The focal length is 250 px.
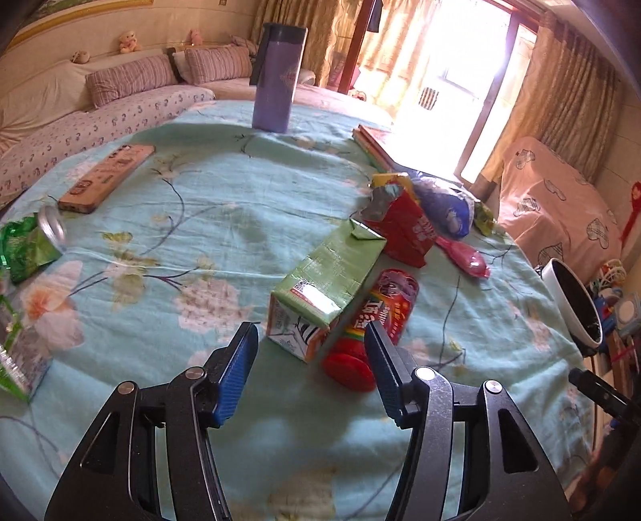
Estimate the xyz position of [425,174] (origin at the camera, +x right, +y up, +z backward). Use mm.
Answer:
(182, 137, -336)

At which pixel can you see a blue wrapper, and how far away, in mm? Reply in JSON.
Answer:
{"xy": [445, 204], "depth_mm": 259}

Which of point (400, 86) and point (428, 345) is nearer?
point (428, 345)

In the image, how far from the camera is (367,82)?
9.373 ft

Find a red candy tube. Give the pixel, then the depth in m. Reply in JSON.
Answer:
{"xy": [394, 305], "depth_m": 0.148}

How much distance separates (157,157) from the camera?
27.1 cm

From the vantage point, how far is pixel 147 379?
0.349 feet

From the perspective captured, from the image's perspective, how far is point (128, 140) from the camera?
289 mm

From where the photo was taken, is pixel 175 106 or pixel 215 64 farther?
pixel 215 64

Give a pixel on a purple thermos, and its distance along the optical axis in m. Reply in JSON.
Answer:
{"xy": [277, 80], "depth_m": 0.293}

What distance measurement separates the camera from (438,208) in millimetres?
264

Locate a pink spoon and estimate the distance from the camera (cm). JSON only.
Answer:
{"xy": [464, 258], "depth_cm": 23.0}

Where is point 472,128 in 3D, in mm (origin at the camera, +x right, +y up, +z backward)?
(1474, 1211, -1605)

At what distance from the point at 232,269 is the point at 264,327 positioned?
52 mm

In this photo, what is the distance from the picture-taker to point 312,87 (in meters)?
1.695

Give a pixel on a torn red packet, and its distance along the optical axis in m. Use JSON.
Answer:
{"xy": [405, 228], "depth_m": 0.190}

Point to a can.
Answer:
(52, 228)

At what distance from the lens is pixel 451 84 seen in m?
2.283

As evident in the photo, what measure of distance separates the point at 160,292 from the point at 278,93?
327mm

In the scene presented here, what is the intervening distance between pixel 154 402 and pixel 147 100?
156.1 centimetres

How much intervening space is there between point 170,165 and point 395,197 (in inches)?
10.45

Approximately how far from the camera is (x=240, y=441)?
9.9cm

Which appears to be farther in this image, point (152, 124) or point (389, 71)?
point (389, 71)
